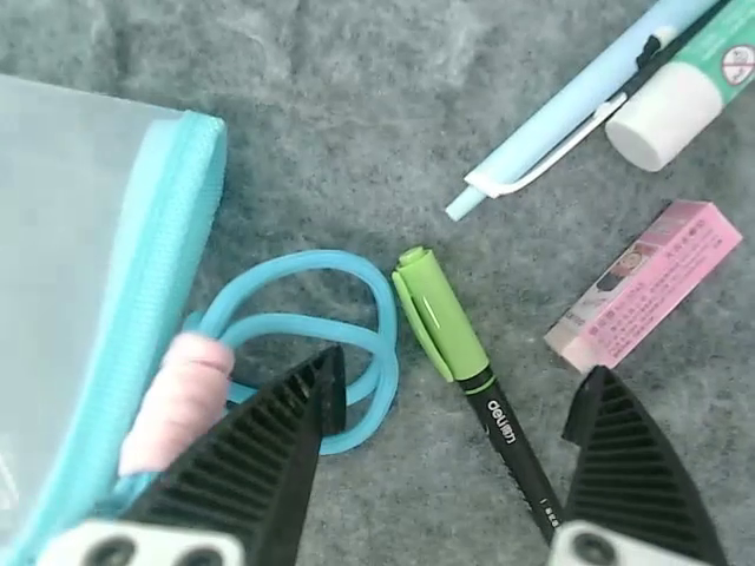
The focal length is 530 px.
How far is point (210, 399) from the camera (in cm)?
11.5
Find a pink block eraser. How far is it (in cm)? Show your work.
Pixel: (643, 284)
Opposite edges: (568, 360), (718, 210)
Size in pixels = √((718 - 568)² + (360 - 210)²) = 212 px
Actual size ≈ 5.7 cm
Distance = focal length × actual size / size in pixels = 530 × 5.7 / 212 = 14.2 cm
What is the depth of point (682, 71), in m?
0.136
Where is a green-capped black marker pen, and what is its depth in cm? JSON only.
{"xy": [453, 343], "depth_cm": 15.2}
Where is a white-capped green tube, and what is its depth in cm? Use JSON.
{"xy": [684, 81], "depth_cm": 13.6}
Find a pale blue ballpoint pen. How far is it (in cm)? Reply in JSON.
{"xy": [566, 129], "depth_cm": 14.6}
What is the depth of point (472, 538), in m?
0.175
